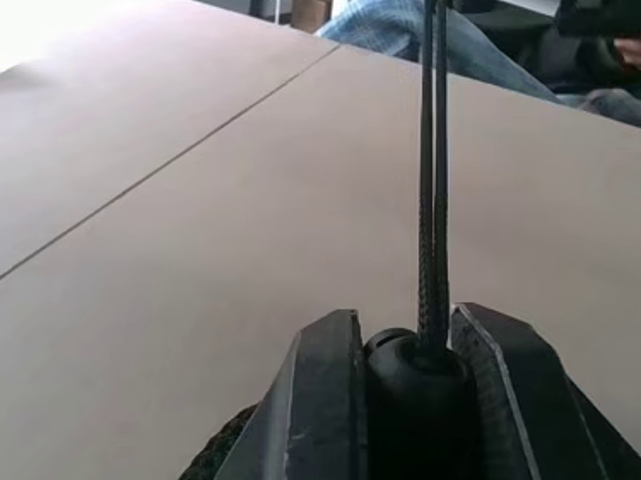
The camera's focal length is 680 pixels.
Could you estimate how far point (x=81, y=137) is from the camera in centimetres?
Answer: 37.8cm
What's the z-distance of point (x=258, y=258) from the camera in centimetres?
Answer: 29.9cm
How far is point (x=457, y=426) from where the picture was taken in centimetres?
Answer: 7.3cm
How much distance separates the camera from point (x=376, y=381) in centimetres?
Answer: 7.9cm
how far past point (x=255, y=166) is point (x=366, y=4), depth-wise
(Unit: centimetres)
Answer: 27.7cm
So how far away from us is point (x=223, y=84) in this picture in centimetres?
Answer: 47.7cm
